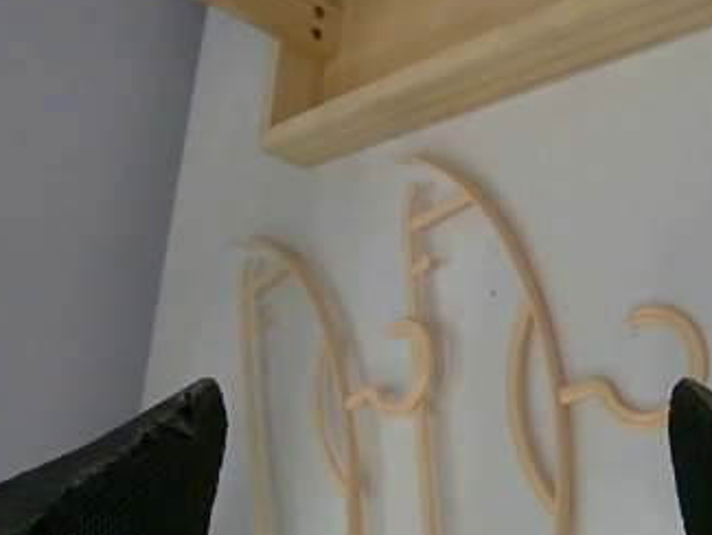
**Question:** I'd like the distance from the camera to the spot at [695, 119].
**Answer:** Around 450 mm

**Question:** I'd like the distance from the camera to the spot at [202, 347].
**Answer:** Around 813 mm

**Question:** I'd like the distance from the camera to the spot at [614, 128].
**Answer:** Around 493 mm

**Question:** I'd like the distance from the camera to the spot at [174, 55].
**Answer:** Around 1050 mm

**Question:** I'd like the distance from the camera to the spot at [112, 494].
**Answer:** Around 104 mm

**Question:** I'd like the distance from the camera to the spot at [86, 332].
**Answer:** Around 940 mm

